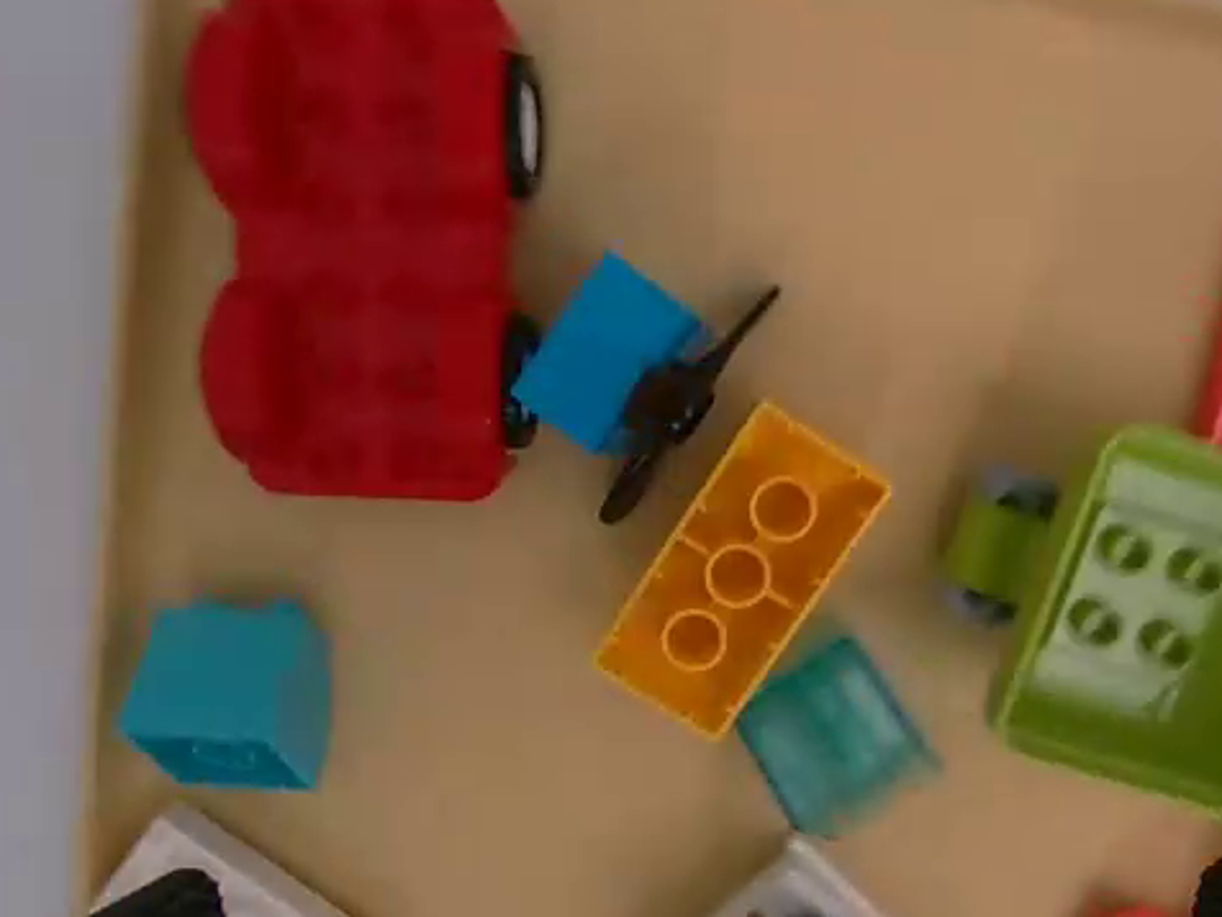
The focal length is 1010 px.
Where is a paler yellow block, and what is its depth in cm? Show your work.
Position in the image: (784, 507)
Edges: (655, 701), (827, 443)
Size in the image = √((827 − 655)² + (701 − 443)²) = 310 px
Physical size ≈ 6.4 cm
Distance from the camera = focal length × physical size ÷ size in the image = 1010 × 6.4 ÷ 310 = 20.9 cm
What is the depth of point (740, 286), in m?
0.21
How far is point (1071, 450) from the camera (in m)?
0.22
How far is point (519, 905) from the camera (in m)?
0.24
